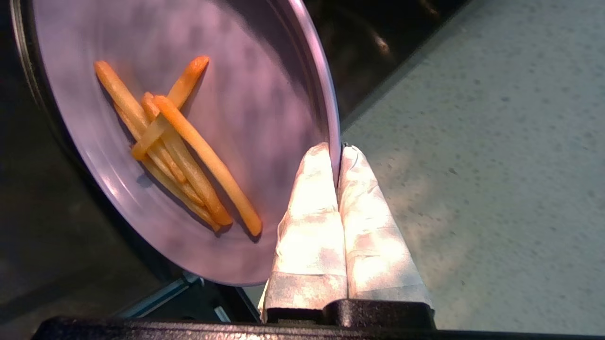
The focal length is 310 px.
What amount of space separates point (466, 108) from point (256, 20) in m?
0.12

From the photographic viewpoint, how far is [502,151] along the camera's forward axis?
0.557 feet

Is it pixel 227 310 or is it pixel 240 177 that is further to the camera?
pixel 227 310

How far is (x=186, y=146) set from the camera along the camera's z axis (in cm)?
17.8

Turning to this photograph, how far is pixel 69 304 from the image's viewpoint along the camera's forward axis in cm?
24.1

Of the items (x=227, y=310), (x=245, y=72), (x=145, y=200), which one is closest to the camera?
(x=245, y=72)

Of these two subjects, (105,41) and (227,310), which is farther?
(227,310)

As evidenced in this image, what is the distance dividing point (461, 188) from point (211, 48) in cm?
16.2

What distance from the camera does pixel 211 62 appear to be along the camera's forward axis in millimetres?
158

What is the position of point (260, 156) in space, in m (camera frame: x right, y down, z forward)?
(-0.024, -0.009, 0.164)

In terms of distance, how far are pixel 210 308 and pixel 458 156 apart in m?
0.26

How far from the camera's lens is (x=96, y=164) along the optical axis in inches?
7.70

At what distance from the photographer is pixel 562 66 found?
153 mm

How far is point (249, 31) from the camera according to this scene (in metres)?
0.14

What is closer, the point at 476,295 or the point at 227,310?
the point at 476,295

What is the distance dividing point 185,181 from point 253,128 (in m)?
0.06

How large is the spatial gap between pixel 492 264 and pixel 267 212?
0.462 feet

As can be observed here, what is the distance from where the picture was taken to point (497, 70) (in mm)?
165

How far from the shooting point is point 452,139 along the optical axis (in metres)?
0.18

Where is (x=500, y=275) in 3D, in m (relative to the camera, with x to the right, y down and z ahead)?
(0.120, 0.063, 0.185)

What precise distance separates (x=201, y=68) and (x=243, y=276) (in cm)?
11.5

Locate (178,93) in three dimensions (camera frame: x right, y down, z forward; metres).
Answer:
(-0.069, -0.043, 0.167)

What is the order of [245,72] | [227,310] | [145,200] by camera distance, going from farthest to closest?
[227,310]
[145,200]
[245,72]
